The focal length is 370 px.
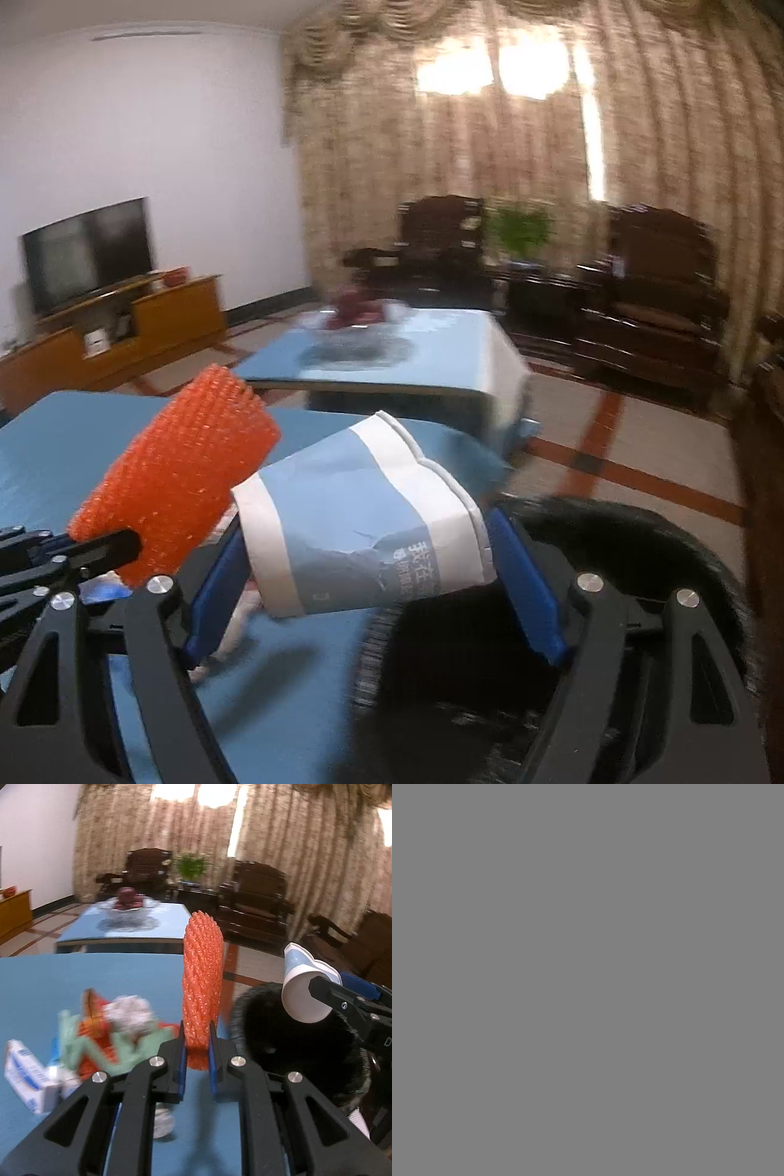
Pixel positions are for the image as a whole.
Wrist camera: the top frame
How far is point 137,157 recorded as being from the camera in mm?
2111

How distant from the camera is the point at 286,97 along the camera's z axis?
9.977 ft

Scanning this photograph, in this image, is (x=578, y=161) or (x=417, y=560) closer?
(x=417, y=560)

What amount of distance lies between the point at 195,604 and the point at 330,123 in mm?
4046

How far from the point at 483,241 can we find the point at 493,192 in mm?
407

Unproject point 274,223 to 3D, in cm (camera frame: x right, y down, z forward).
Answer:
(-120.7, -178.7, 347.8)

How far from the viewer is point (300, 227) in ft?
12.356

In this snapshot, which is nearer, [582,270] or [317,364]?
[317,364]

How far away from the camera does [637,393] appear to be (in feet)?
5.181

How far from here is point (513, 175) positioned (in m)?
2.220

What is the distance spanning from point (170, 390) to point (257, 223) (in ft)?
6.995

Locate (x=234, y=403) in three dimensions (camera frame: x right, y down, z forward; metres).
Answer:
(-0.089, 0.006, 0.197)

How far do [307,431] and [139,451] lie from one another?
372 mm

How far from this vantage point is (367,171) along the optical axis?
2.989 m

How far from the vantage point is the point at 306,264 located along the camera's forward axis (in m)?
3.944

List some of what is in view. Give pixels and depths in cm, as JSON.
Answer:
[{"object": "bin", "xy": [464, 658], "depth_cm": 22.4}, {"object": "sleeve", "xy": [181, 477], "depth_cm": 16.6}]

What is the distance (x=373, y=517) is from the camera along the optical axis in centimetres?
11.3
